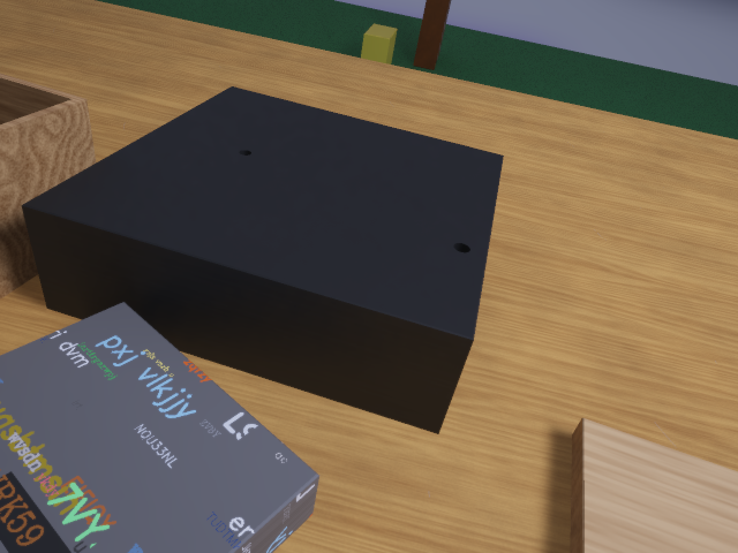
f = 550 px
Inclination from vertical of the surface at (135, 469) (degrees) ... 90
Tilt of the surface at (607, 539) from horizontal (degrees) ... 0
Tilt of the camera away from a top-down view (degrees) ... 54
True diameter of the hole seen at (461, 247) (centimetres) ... 0.7
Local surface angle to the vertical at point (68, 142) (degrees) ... 0
